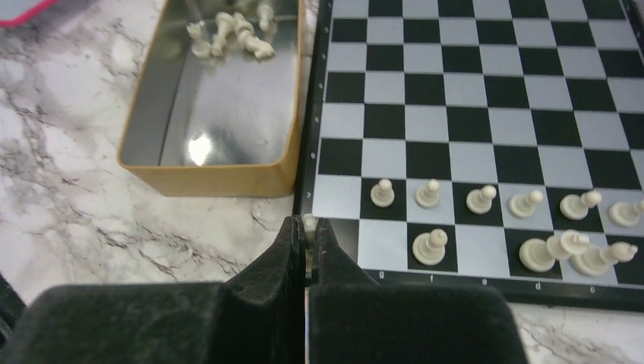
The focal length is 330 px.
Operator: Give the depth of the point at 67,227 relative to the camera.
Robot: Looks like 0.252 m.
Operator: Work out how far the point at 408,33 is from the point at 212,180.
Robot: 0.208 m or so.
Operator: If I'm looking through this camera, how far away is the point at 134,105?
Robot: About 0.232 m.
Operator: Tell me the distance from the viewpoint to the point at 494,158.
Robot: Its depth is about 0.235 m.
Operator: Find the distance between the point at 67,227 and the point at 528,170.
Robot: ~0.346 m
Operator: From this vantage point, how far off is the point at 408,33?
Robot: Roughly 0.287 m.
